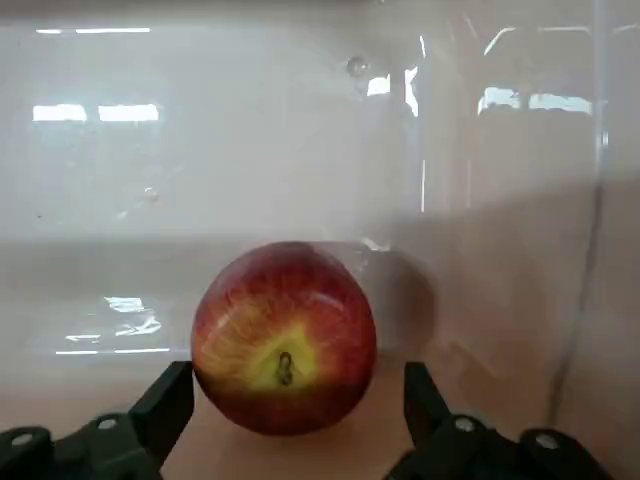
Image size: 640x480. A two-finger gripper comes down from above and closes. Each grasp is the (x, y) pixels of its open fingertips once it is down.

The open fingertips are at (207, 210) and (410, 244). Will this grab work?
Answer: No

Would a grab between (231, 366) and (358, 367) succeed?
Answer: No

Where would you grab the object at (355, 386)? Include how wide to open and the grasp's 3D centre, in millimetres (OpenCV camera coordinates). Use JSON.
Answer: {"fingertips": [[186, 310], [390, 344]], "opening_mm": 90, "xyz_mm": [-14, 36, 169]}

